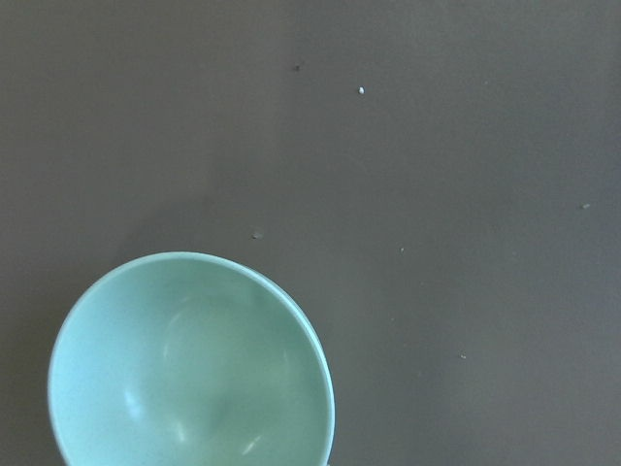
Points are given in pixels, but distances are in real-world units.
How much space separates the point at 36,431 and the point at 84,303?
0.392 feet

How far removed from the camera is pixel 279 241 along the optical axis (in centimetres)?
24.6

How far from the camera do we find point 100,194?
259 millimetres

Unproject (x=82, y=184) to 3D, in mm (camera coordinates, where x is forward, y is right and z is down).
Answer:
(260, -133, -27)

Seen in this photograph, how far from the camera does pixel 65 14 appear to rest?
25.8cm

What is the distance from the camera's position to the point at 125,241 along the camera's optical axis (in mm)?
258

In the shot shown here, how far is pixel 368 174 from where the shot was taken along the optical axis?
238 millimetres

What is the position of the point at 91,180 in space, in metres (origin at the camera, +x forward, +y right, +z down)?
(0.260, -0.127, -0.030)

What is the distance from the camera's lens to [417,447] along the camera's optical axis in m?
0.24

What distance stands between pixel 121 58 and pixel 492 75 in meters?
0.20

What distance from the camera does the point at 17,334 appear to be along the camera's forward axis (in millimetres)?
270

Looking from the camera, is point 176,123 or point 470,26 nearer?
point 470,26

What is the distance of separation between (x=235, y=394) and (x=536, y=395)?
15.8cm

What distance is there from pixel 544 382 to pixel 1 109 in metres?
0.34

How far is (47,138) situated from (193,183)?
0.09 meters

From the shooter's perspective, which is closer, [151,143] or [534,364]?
[534,364]

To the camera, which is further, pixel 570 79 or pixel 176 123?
pixel 176 123

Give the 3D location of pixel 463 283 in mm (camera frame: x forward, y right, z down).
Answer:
(233, 79, 27)

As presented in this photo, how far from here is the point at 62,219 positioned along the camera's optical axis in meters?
0.26

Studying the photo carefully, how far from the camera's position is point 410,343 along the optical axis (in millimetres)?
238

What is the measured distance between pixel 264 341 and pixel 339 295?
4.7cm
